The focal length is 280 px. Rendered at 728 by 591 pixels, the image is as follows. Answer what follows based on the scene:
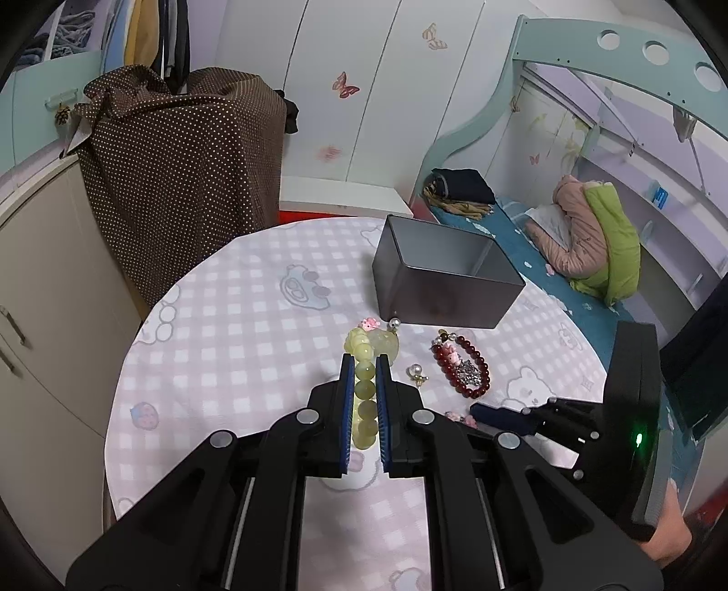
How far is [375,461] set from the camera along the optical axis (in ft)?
0.554

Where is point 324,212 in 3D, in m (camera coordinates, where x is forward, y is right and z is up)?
(1.123, -0.168, 0.336)

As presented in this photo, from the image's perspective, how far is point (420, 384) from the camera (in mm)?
222

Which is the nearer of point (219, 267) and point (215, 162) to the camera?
point (219, 267)

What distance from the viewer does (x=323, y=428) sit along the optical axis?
0.247 ft

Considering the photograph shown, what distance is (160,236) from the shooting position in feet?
1.905

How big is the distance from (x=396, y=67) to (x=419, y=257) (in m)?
1.191

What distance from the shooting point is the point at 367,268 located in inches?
12.83

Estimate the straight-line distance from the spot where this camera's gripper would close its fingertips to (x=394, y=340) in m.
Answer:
0.118

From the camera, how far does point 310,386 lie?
0.664ft

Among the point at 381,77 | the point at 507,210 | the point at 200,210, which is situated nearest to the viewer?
the point at 200,210

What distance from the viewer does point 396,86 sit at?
104.6cm

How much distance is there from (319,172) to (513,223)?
43.55 inches

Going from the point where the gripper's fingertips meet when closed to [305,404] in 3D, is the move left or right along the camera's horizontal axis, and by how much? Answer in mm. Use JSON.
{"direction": "left", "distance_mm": 43}

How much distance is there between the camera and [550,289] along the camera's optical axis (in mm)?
996

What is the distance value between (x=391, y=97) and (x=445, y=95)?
0.280 m

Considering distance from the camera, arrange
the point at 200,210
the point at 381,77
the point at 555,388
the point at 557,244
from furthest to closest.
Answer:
the point at 557,244
the point at 381,77
the point at 200,210
the point at 555,388

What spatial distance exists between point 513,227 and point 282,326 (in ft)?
4.894

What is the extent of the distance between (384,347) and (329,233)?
0.187 m

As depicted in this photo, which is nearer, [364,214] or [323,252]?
[323,252]

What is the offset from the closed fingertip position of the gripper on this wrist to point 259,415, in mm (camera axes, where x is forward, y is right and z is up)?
(43, -74, -52)

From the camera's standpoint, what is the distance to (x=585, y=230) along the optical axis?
0.996 m

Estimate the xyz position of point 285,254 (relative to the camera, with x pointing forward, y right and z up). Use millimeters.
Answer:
(311, -91, 44)

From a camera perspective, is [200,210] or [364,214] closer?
[200,210]

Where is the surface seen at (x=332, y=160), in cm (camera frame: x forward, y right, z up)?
(126.9, -15.7, 65.4)

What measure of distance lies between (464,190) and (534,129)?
0.737 m

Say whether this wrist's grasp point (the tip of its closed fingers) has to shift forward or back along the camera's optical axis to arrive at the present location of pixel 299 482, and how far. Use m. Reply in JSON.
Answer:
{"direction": "back", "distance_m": 0.077}
